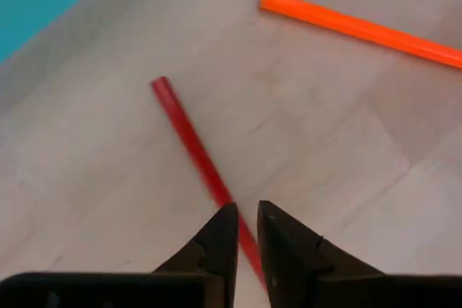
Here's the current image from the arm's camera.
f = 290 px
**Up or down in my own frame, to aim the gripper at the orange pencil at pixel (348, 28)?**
Up

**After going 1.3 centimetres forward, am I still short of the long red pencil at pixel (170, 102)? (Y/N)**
Y

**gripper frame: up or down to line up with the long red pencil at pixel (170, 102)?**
Up

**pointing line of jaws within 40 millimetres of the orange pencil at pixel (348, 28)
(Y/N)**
N

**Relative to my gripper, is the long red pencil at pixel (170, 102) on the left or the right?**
Left

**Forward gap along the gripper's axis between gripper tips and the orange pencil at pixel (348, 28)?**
4.6 centimetres

